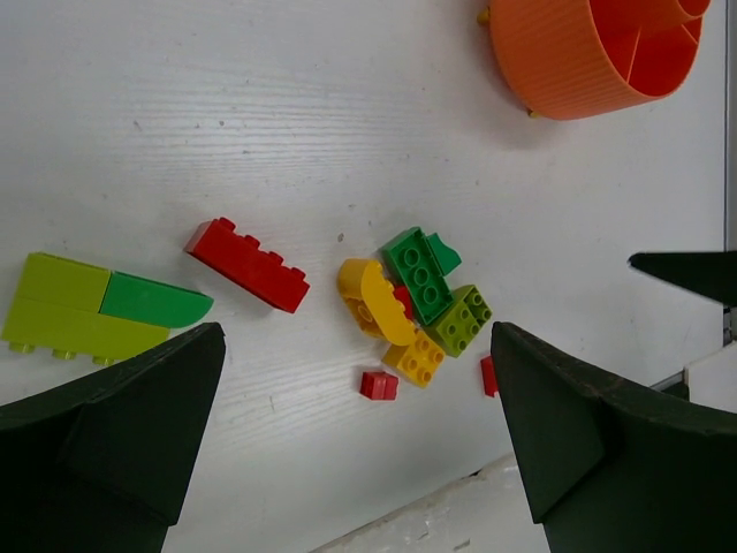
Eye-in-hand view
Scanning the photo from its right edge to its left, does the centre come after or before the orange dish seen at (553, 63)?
after
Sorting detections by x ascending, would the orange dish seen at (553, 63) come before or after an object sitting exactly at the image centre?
after
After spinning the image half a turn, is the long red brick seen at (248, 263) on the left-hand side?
no
